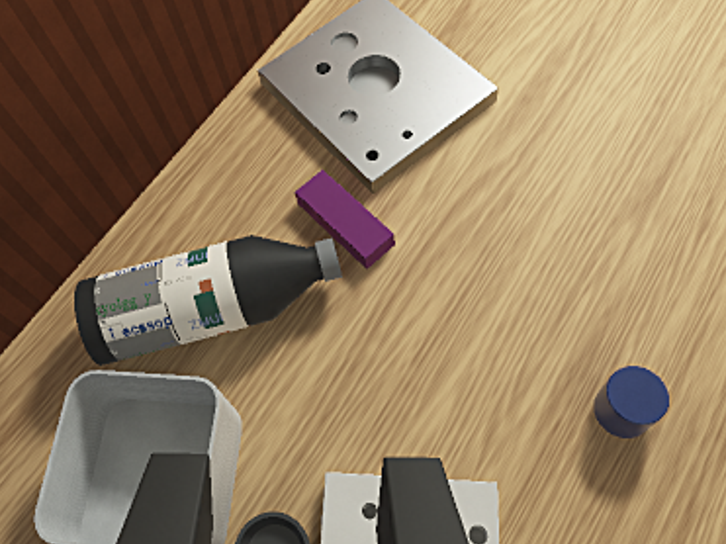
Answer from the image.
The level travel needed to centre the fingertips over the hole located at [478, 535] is 6.5 centimetres.
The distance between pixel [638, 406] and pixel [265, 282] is 25.3 centimetres.
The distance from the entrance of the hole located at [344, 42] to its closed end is 0.5 centimetres.
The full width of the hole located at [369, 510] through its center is 1.0 centimetres.
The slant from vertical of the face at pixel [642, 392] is 90 deg.
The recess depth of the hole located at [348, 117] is 0.5 centimetres.
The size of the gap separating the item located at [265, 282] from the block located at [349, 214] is 1.3 centimetres.
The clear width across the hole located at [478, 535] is 1.2 centimetres.
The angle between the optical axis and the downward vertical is 25 deg.
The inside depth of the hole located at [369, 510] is 1.6 centimetres.
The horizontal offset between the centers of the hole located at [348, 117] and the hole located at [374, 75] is 4.9 centimetres.
